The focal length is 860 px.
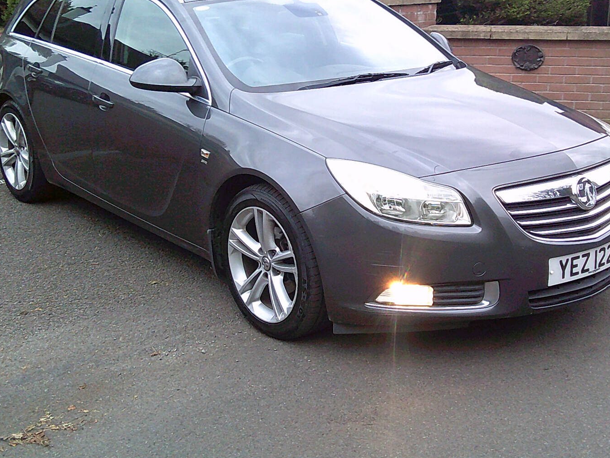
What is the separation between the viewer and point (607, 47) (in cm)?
845

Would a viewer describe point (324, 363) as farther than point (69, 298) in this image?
No

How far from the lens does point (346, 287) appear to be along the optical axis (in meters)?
3.67

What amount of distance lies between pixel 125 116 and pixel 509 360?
8.14 feet

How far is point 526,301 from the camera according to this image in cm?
365

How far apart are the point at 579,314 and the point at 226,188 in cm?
185

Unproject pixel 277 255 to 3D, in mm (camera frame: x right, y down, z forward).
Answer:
(-123, 121, 3963)

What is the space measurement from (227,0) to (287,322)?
1968 mm

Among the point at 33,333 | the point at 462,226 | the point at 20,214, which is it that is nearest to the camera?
the point at 462,226

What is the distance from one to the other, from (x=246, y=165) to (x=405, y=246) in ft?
2.96

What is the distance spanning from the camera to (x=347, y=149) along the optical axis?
3.73 metres

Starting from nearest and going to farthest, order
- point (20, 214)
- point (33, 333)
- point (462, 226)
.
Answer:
point (462, 226) < point (33, 333) < point (20, 214)

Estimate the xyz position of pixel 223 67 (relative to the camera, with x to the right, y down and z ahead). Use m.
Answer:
(-0.42, -0.82, 4.40)

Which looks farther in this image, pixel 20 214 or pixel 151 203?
pixel 20 214

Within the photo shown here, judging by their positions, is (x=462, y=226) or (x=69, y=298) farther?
(x=69, y=298)

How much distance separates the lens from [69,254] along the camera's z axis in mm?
5302

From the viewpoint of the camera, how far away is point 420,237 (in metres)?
3.51

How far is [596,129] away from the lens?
4280 mm

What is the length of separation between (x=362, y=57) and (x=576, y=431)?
2.46m

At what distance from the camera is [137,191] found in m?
4.85

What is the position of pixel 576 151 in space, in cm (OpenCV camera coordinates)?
(124, -36, 390)

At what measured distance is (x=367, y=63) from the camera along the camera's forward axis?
4785 millimetres

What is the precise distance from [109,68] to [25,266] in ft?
4.12
